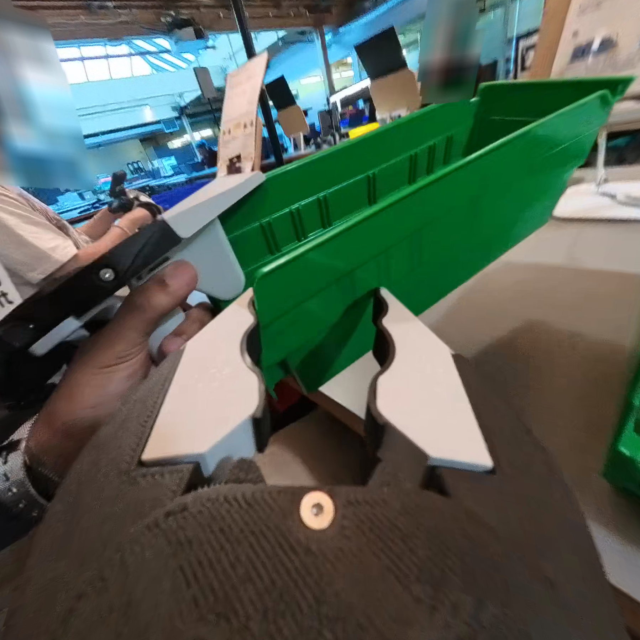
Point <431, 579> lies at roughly 4.4 centimetres from the camera.
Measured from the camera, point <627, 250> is 34.6 centimetres away.
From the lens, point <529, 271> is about 35.9 centimetres away.
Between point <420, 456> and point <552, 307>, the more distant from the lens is point <552, 307>.
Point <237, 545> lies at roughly 4.7 centimetres from the camera.
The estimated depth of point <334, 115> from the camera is 207.3 centimetres.
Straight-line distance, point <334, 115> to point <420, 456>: 253.5 centimetres.
